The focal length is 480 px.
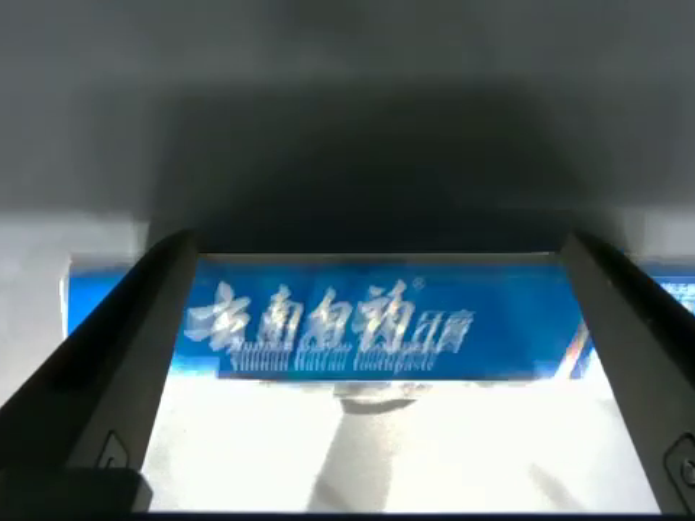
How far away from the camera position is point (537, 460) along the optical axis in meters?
0.180

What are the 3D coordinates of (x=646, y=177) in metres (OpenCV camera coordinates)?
(0.107, -0.030, 0.171)

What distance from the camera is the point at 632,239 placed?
173mm

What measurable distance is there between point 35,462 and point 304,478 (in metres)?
0.135

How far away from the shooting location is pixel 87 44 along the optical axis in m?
0.172

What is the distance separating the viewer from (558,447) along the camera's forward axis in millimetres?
179

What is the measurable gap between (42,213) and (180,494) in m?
0.120

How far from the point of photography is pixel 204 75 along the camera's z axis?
171 millimetres

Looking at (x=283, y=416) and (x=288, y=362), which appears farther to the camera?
(x=283, y=416)

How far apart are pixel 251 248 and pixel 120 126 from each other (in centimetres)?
6.5

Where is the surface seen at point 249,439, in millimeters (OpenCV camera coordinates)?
(-37, 69, 183)

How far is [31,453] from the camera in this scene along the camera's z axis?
0.066 metres

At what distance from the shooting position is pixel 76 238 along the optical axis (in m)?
0.180

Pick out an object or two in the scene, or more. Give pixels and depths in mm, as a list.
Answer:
- blue box (361, 322): 129 mm

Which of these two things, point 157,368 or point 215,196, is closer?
point 157,368

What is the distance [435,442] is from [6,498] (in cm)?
14.8

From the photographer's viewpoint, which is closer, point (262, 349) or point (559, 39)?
point (262, 349)

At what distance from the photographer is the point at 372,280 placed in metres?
0.127
